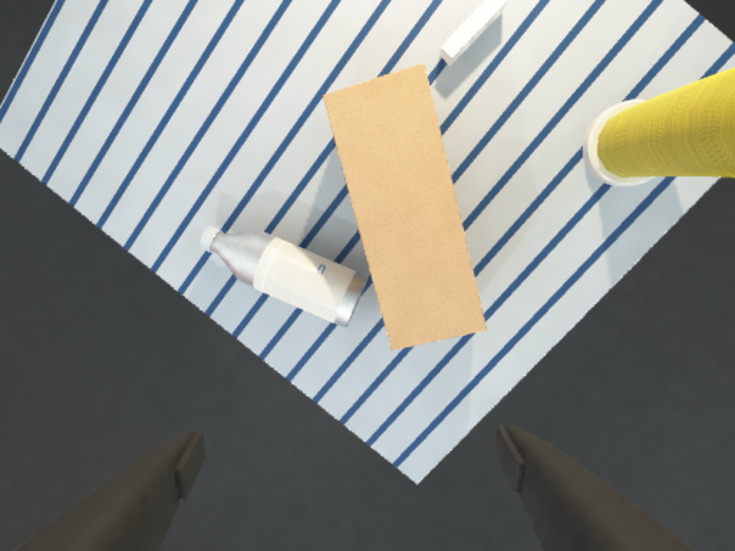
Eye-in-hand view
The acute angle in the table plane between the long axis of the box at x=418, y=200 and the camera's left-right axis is 75 deg.
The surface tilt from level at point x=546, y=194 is 0 deg.
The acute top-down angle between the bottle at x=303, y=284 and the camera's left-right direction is 22 deg.
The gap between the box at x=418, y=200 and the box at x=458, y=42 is 1.5 inches.
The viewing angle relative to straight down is 13 deg.
